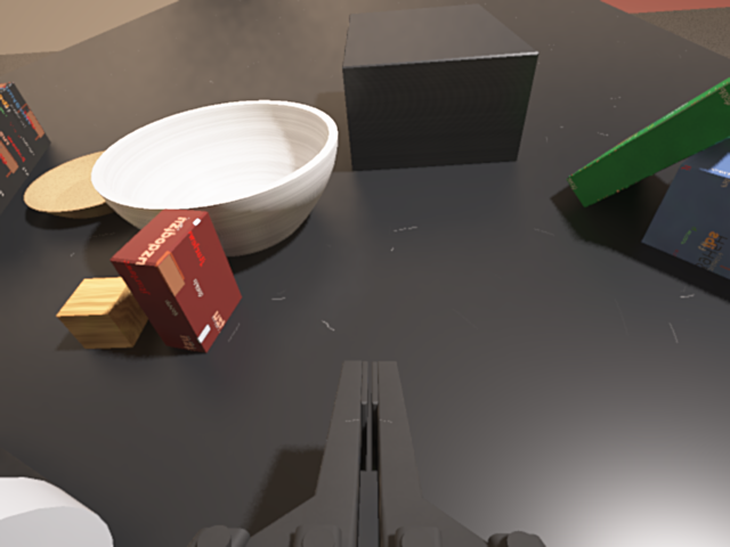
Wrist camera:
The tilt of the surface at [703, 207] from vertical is 0°.
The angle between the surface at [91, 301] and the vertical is 90°.
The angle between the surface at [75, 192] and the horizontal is 0°.
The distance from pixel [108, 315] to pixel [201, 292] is 1.6 in.
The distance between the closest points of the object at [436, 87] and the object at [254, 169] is 0.8 in.
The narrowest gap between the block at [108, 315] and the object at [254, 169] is 1.0 in.
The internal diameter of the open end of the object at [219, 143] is 4.8 in.
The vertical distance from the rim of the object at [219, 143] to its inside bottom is 1.9 in.
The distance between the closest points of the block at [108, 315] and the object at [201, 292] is 0.6 in.
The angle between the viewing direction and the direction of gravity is 48°.
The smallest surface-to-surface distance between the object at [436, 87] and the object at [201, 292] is 5.3 in.
